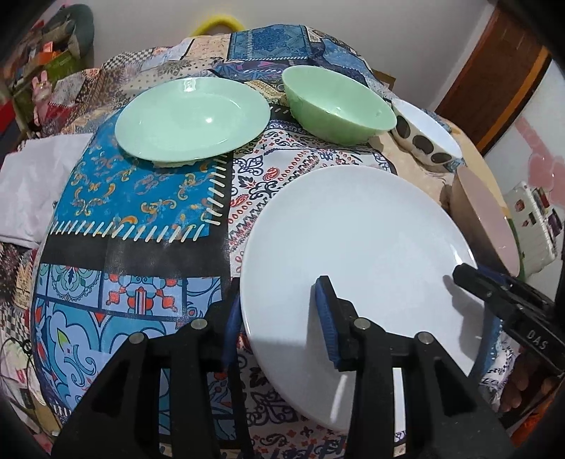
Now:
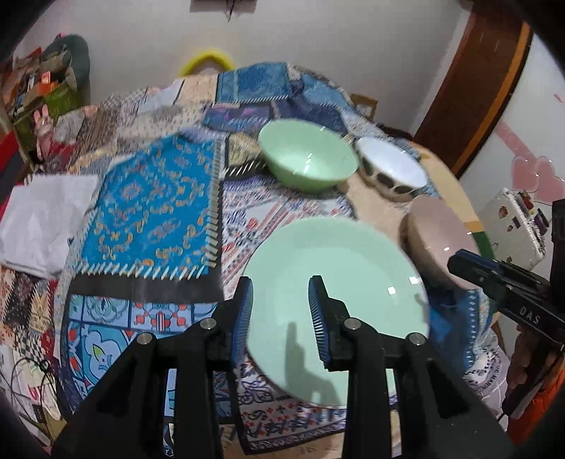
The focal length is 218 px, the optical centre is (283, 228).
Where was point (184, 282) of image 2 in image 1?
[176, 246]
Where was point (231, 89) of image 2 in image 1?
[245, 48]
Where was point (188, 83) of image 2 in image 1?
[198, 41]
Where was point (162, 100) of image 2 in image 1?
[169, 57]
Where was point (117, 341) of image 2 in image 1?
[84, 326]
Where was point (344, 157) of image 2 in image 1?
[380, 111]
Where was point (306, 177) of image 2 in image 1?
[340, 122]
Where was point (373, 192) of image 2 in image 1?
[409, 156]
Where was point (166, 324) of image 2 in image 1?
[148, 305]
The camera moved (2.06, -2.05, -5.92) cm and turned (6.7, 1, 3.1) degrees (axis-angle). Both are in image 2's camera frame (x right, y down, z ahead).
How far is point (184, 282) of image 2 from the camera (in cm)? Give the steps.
Match in image 1: (176, 246)
Lens distortion: too large to triangulate
Depth ≈ 19.9 cm
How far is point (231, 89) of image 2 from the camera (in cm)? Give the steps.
Match in image 1: (245, 48)
Lens distortion: too large to triangulate
Depth ≈ 62.0 cm
